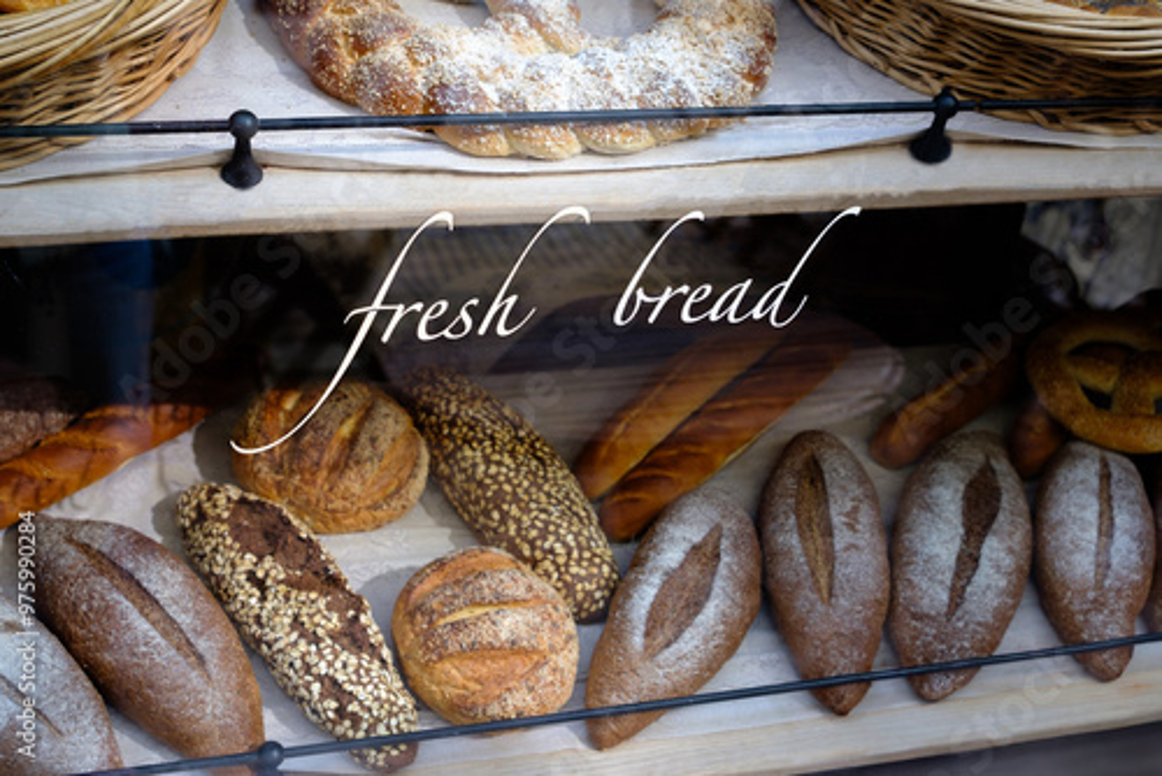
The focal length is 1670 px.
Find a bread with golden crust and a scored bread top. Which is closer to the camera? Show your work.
Bread with golden crust: pixel (958, 558), depth ~ 135.9 cm
Scored bread top: pixel (484, 637), depth ~ 122.3 cm
Depths: 122.3 < 135.9
Closer: scored bread top
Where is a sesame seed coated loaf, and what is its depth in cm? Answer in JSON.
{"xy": [512, 486], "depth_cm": 133.1}
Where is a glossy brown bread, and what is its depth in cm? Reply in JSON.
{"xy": [826, 563], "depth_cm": 133.9}
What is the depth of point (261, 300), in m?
1.237
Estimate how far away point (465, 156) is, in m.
1.138
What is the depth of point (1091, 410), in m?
1.447
